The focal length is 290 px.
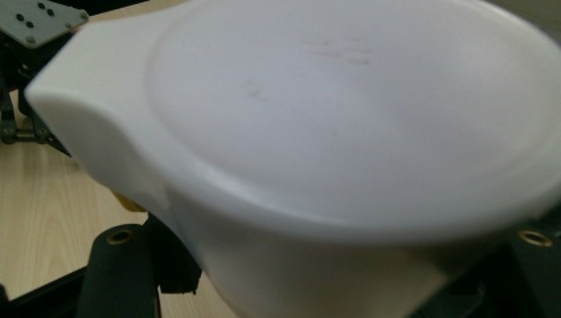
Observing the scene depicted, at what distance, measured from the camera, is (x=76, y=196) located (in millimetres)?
228

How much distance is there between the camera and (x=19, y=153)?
0.263 metres

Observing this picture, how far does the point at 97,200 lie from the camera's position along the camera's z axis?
22.5 cm

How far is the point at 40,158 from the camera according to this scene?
0.844 feet

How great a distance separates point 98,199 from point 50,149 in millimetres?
89

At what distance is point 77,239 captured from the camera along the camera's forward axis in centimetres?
20.5

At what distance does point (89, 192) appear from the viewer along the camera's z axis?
23.0 cm

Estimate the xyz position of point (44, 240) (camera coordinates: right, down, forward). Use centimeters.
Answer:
(-16.9, 5.9, 20.5)

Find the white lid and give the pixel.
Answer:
(344, 113)

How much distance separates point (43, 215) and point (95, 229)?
0.049 metres

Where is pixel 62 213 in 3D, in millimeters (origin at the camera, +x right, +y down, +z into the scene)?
(-166, 42, 218)

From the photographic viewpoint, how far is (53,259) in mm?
195

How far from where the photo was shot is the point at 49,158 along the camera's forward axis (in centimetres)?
25.7

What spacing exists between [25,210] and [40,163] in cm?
5.0
